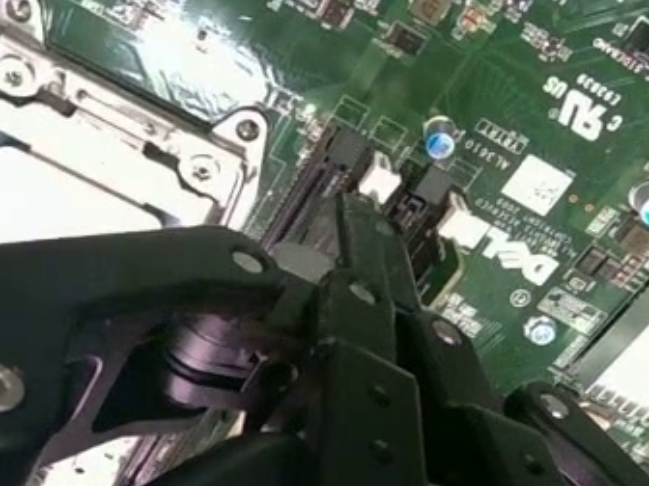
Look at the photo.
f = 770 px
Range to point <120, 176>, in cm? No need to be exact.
18cm.
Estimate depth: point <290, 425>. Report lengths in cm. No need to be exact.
10cm.
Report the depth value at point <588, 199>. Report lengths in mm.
186mm.
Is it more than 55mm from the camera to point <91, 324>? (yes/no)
Yes.
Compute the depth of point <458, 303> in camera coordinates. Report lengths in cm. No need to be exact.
20cm.
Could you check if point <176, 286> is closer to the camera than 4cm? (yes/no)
No.
